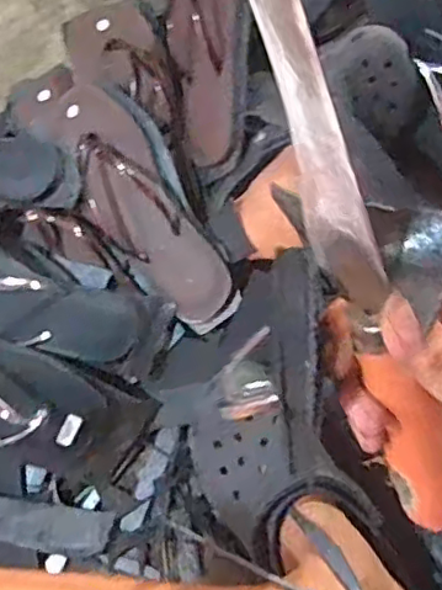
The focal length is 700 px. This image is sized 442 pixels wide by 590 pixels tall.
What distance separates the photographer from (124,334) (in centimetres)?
64.9

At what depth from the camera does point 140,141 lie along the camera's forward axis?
26.24 inches

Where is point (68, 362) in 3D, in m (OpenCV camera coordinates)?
(-0.132, 0.057, 0.629)

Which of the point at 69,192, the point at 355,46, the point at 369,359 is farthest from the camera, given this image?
the point at 69,192

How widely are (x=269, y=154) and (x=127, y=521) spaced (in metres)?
0.342

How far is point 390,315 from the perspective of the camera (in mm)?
250

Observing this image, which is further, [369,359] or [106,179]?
[106,179]

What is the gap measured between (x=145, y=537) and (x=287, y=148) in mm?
358

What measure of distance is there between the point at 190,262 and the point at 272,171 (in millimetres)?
114

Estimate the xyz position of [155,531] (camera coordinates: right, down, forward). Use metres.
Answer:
(-0.054, 0.199, 0.625)

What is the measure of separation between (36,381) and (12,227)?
157 millimetres

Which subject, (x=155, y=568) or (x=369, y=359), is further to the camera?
(x=155, y=568)

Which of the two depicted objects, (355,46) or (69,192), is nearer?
(355,46)

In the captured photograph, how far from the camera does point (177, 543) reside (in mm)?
621

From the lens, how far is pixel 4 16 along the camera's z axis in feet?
2.662

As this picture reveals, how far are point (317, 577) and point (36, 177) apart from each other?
1.432 feet

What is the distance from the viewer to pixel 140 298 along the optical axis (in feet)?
2.146

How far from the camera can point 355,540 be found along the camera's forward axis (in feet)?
1.766

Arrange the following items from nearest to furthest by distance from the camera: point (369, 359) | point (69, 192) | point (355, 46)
point (369, 359)
point (355, 46)
point (69, 192)

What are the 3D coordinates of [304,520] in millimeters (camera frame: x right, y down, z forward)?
(62, 164, 530)

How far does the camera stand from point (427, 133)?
0.659 m

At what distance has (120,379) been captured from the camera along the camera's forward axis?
25.31 inches
